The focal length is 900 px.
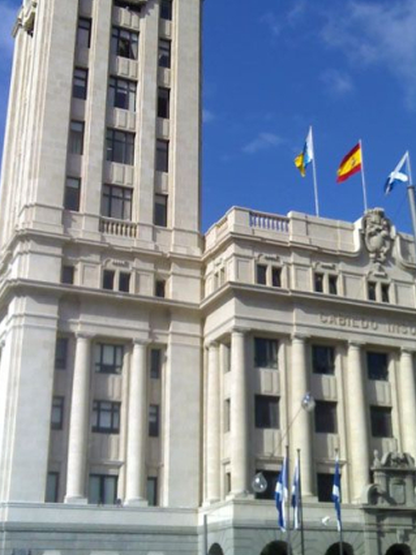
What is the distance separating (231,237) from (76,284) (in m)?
11.1

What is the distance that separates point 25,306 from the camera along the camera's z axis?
59.8 m

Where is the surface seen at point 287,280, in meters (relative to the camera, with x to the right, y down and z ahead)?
(5.62, 0.23, 63.35)

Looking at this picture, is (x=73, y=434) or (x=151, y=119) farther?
(x=151, y=119)

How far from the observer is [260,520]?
56.2 meters

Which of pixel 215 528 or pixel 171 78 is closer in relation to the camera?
pixel 215 528

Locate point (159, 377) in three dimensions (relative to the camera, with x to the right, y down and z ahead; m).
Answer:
(-3.36, 6.96, 63.50)

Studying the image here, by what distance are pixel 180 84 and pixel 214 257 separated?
16041mm

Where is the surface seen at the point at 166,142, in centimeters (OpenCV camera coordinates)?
(-330, -1066, 7063)

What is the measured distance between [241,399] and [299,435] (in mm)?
4623

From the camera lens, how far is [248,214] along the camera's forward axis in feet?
209

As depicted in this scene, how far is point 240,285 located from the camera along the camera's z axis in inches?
2384

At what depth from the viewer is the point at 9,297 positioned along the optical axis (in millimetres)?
61240

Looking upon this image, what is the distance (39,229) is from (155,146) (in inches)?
494

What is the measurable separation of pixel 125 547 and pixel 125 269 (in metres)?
18.9

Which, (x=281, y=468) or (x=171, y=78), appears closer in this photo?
(x=281, y=468)

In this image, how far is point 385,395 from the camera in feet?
209

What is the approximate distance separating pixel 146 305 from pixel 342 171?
17223 millimetres

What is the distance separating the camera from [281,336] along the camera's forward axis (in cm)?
6164

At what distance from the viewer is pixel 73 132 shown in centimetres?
6767

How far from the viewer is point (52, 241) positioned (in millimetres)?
62228
